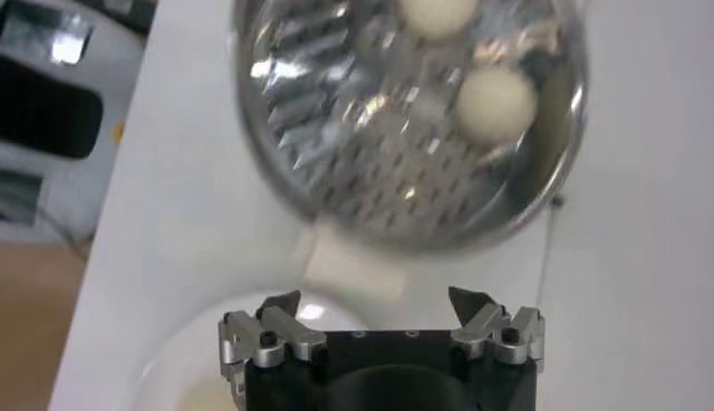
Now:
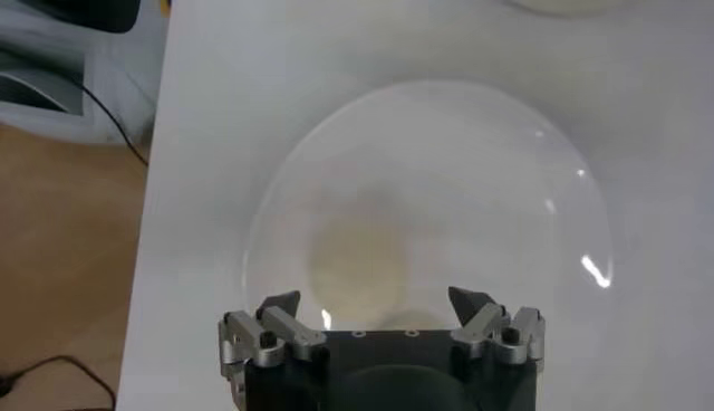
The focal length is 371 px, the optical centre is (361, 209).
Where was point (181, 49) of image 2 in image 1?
[96, 266]
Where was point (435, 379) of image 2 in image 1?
on the gripper
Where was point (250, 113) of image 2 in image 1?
[141, 307]
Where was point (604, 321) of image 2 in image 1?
out of view
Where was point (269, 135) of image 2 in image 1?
[153, 322]
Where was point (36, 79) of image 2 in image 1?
out of view
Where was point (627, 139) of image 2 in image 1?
[413, 316]
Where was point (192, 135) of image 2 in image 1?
[97, 323]
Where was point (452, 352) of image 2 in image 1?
on the gripper
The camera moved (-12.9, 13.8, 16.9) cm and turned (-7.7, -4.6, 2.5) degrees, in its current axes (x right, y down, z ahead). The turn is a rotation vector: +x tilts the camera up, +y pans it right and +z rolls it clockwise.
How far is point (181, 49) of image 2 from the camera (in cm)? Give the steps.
Same point in image 1: (96, 266)
Lens distortion: small
Without the rotation = (96, 266) rotated by (7.7, 4.6, -2.5) degrees = (143, 224)
Shift in y = 224 - 49 = 175 px
Pixels from centre = 224 - 209 = 15 px
Depth = (focal length · move down - pixels from centre · move ahead) / shift = (371 · 13.8 - 15 · 16.9) / 175 = (5119.8 - 253.5) / 175 = 4866.3 / 175 = 27.8 cm
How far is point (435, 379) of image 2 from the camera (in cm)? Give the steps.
Same point in image 1: it moves with the camera, so can't triangulate
Estimated depth ≈ 13.3 cm
